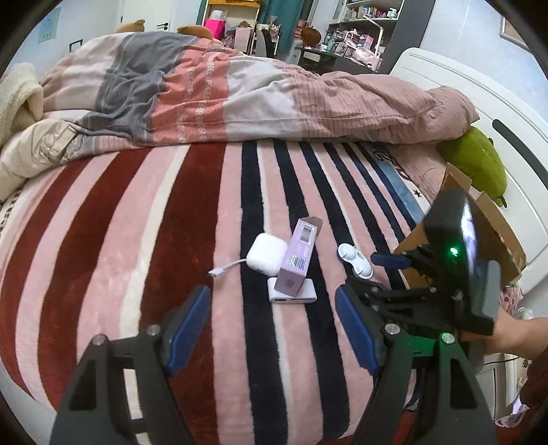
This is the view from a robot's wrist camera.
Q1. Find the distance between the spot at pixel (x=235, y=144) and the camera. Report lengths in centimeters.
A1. Approximately 41.0 centimeters

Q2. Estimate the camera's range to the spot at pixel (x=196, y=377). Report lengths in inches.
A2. Approximately 5.8 inches

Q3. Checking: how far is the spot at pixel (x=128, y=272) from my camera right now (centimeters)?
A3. Approximately 19.1 centimeters

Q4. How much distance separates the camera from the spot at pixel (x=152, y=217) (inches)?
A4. Approximately 9.6 inches

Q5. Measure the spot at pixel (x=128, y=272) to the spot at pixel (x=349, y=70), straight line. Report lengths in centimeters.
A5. Approximately 155.8 centimeters

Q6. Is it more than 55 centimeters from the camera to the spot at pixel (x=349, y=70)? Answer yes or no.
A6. Yes

